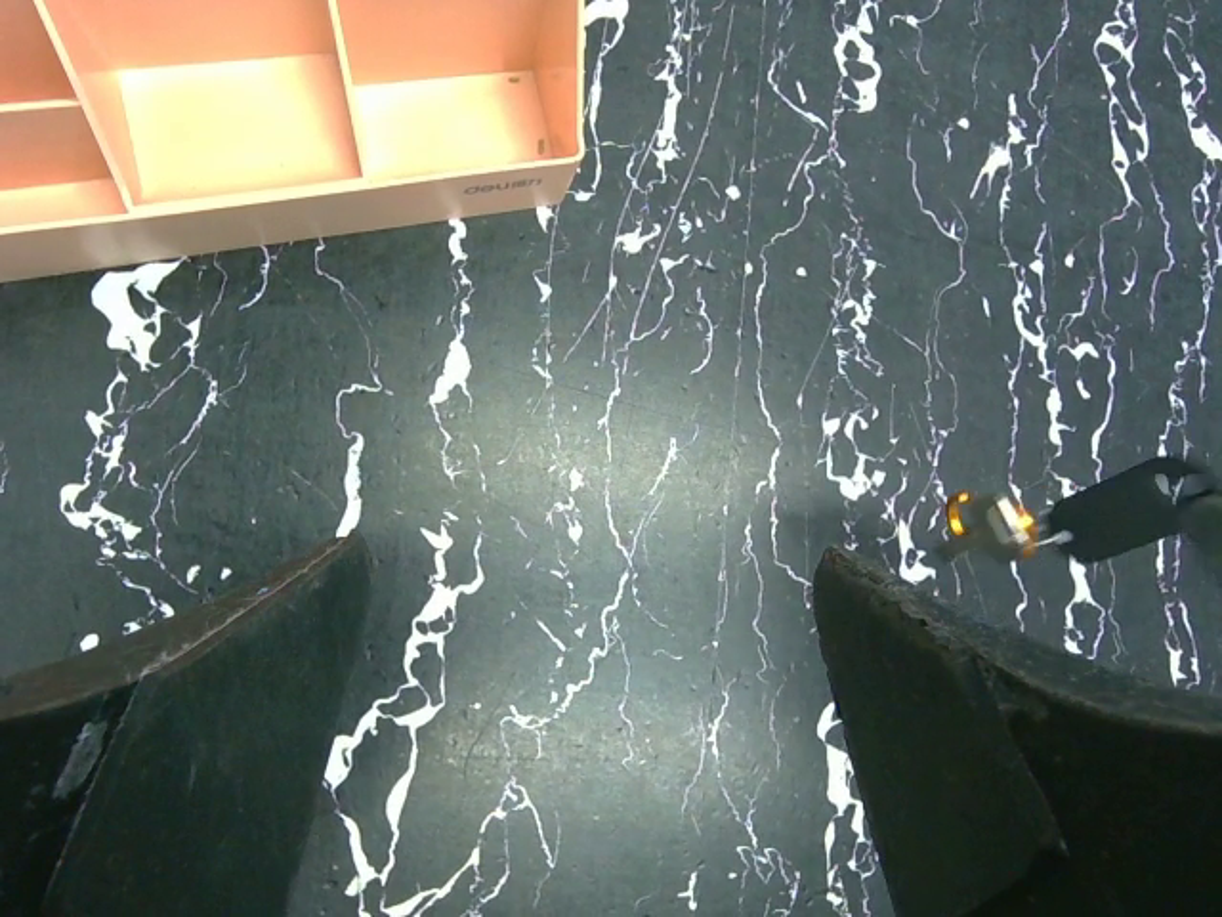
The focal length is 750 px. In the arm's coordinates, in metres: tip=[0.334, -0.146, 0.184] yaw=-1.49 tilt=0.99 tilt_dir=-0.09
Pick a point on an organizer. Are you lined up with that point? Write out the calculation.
Organizer: at (172, 128)
Spot straight below the gripper: (496, 545)
Offset right in the picture ≈ -0.125 m
Offset up in the picture ≈ 0.152 m
Picture right, in the arm's axes = (cos(yaw), sin(yaw)) = (cos(-1.49), sin(-1.49)) = (0.081, -0.997)
Picture up, in the arm's axes = (-sin(yaw), cos(yaw)) = (0.997, 0.081)
Move = offset right × picture right + offset up × picture up = -0.125 × (0.081, -0.997) + 0.152 × (0.997, 0.081) = (0.141, 0.137) m
Goal = tip + move = (0.334, -0.146) + (0.141, 0.137) = (0.475, -0.009) m
Length of the move = √(0.141² + 0.137²) = 0.197 m
Lined up (within 0.02 m)? 0.197 ≥ 0.02, so no
